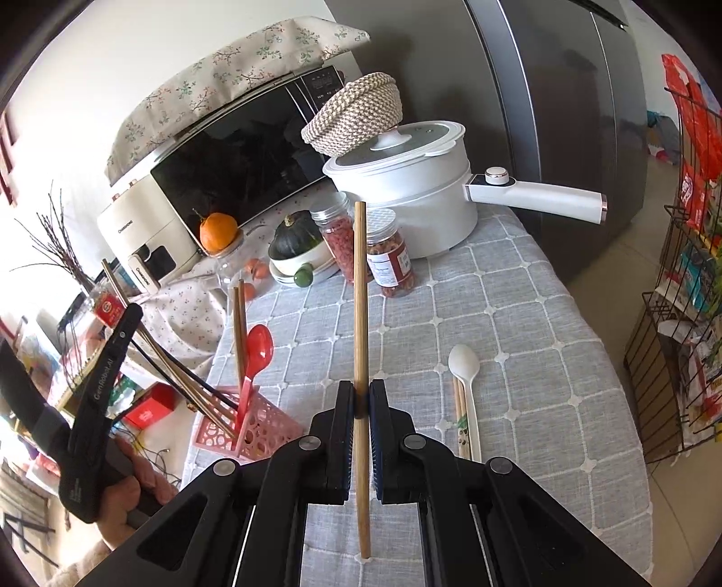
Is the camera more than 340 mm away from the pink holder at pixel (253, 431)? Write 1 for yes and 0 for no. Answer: 0
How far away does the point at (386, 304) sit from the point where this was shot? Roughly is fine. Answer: 405 mm
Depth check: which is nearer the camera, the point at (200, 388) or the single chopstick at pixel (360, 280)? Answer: The single chopstick at pixel (360, 280)
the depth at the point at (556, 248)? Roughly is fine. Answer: 500 mm
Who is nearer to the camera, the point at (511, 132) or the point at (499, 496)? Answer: The point at (499, 496)
